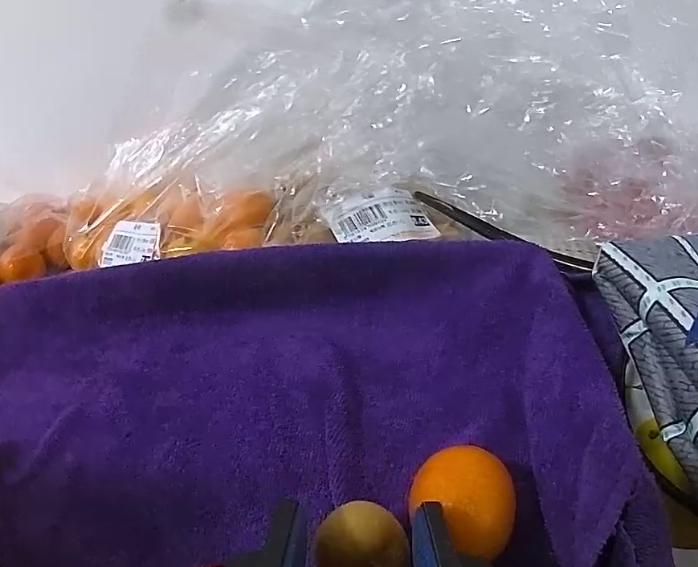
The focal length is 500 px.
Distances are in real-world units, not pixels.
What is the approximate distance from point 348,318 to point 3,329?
213 millimetres

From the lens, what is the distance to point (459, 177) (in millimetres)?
264

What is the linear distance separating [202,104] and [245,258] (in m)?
0.171

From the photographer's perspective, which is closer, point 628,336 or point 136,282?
point 628,336

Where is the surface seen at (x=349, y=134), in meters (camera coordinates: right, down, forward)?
(0.000, -0.095, 0.303)

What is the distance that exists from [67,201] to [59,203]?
0.063 feet

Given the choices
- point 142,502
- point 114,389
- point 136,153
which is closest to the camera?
point 142,502

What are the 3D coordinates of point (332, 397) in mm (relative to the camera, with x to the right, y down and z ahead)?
(-7, 45, 191)

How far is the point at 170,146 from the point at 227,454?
0.257 meters

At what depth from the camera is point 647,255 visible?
0.168 meters

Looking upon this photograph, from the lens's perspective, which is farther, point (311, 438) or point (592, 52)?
point (592, 52)

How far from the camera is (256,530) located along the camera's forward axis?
0.475 ft

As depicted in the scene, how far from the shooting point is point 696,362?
0.129 m

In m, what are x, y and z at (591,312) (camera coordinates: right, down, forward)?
(0.101, 0.009, 0.190)

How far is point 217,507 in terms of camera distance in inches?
6.07

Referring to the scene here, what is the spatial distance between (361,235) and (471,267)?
0.200 ft

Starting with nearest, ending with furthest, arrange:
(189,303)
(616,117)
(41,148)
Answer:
(189,303) < (616,117) < (41,148)

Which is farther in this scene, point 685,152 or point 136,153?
point 136,153

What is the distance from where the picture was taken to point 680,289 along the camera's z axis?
15.0cm

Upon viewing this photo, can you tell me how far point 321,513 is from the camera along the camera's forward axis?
148mm

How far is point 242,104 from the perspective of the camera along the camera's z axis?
0.330 m

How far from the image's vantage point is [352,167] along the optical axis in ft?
0.938

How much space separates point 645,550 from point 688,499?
67 mm
